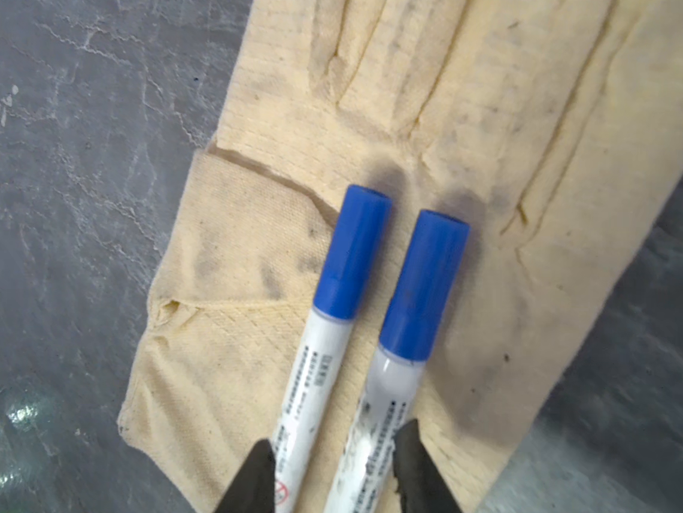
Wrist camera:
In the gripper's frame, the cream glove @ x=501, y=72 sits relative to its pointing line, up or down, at 7.6 cm up.
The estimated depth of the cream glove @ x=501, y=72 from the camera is 9.5 cm.
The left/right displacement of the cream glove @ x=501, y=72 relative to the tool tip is 4.0 cm to the right.
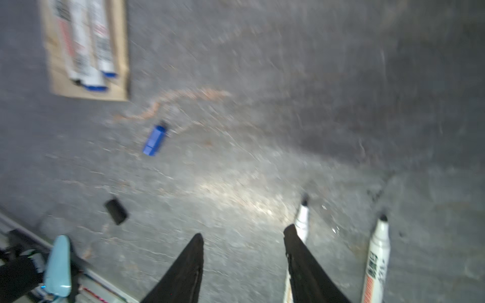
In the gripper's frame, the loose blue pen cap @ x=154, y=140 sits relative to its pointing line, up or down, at 0.4 cm up.
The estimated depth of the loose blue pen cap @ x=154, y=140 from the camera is 19.6 cm.
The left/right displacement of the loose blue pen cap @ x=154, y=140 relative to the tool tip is 10.3 cm to the left.
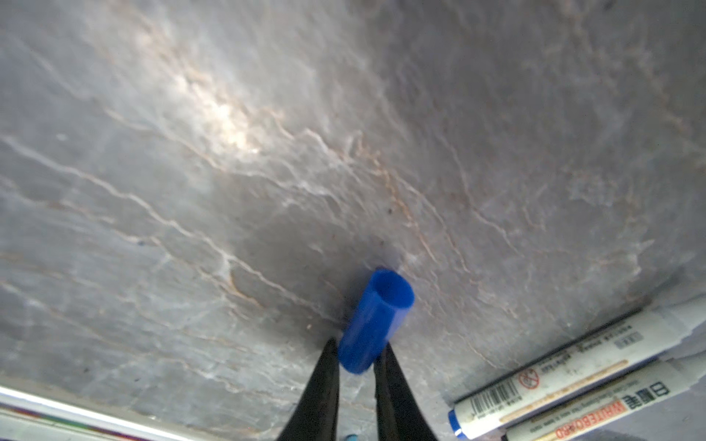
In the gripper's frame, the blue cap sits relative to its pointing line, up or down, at 2.9 cm up.
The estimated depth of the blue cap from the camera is 7.2 cm.
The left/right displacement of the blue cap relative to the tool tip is 0.6 cm to the right.
